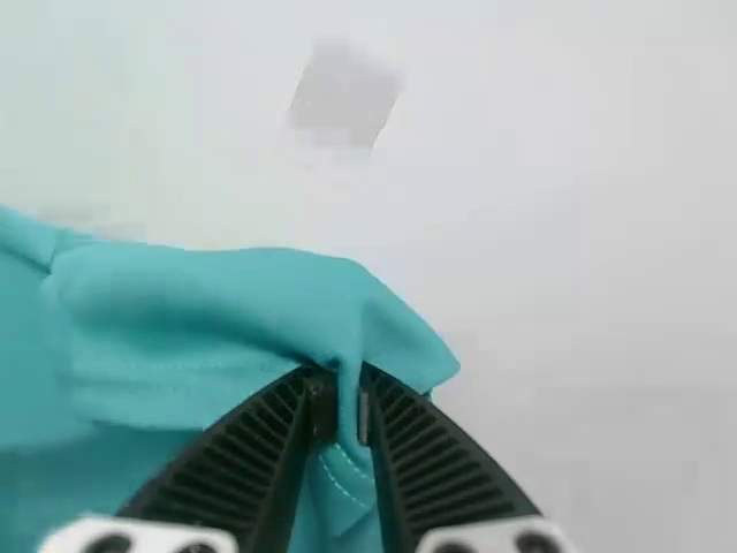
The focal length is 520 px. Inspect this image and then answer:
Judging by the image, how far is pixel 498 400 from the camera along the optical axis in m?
0.37

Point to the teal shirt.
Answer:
(197, 334)

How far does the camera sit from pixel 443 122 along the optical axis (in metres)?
0.34

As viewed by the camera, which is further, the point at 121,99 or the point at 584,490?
the point at 584,490

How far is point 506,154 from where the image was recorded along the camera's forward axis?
1.125 ft

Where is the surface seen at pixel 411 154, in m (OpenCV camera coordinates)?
(0.021, -0.081, 0.342)

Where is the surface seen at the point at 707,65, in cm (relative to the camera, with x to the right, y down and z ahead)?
(20.4, -13.2, 32.3)

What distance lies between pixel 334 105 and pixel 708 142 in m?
0.24

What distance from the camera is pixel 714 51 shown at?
0.32 meters

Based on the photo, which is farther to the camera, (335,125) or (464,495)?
(335,125)

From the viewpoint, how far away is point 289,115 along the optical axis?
0.33 m

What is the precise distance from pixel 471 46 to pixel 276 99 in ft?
0.41

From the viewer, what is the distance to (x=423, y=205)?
1.158ft

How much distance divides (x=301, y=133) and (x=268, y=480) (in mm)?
280

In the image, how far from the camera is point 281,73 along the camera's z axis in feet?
1.06

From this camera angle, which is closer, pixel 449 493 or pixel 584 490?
pixel 449 493

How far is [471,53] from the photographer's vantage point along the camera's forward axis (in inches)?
12.63

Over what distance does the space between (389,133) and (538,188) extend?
0.350 ft
